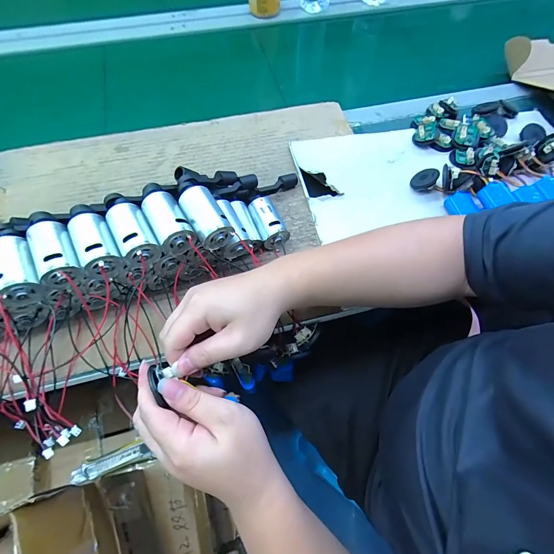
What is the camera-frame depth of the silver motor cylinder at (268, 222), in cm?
39.1
